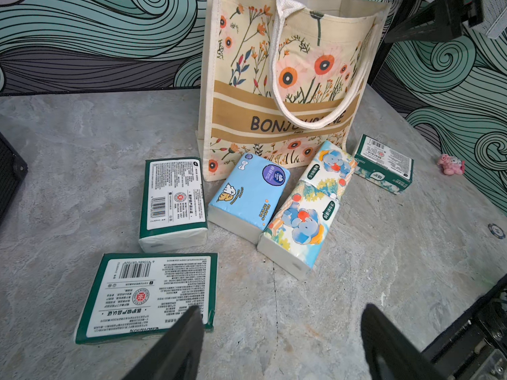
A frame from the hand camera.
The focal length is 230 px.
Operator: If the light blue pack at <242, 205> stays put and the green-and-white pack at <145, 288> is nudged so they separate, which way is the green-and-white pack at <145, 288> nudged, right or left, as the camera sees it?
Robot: left
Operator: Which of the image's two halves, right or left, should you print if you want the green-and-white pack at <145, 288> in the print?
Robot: left
